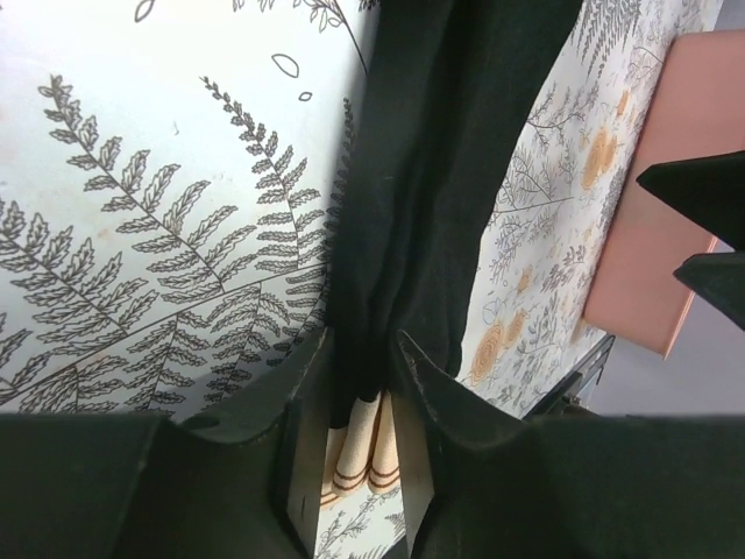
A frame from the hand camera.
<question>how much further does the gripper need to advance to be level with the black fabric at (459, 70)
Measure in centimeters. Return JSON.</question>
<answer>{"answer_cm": 6.1}</answer>
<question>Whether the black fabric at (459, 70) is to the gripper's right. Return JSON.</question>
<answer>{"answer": true}</answer>
